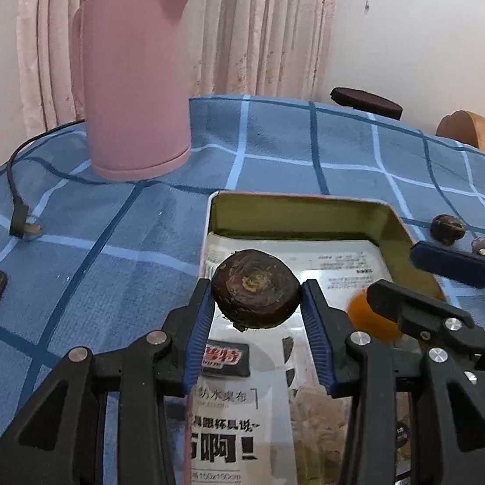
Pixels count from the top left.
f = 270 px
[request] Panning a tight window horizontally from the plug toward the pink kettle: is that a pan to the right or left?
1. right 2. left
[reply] 1
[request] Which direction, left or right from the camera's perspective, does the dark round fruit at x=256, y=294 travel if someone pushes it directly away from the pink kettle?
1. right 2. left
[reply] 1
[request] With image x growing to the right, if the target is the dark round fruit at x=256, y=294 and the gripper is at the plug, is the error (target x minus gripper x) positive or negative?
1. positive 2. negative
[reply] 1
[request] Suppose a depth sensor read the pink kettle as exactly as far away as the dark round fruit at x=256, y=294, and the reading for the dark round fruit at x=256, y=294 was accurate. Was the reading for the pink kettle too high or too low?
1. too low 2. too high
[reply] 1
